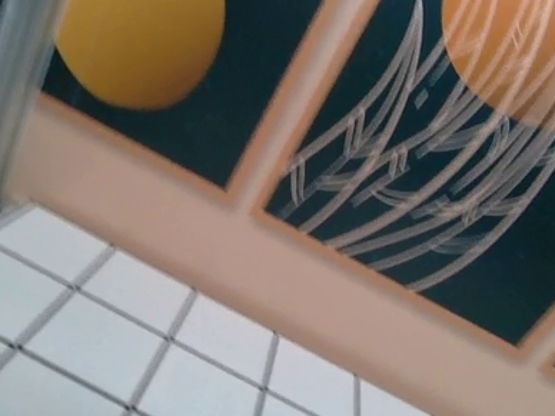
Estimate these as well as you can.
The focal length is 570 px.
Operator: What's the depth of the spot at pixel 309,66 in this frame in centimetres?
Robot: 53 cm.
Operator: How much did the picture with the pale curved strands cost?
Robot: Can't tell from the photo.
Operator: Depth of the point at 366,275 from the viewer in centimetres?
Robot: Roughly 59 cm from the viewpoint.
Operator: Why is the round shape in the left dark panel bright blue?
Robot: It isn't blue; it's yellow-orange.
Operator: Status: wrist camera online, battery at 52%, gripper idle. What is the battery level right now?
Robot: The battery is at 52%.
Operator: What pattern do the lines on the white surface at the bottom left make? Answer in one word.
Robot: Grid
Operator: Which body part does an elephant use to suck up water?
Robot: Its trunk.
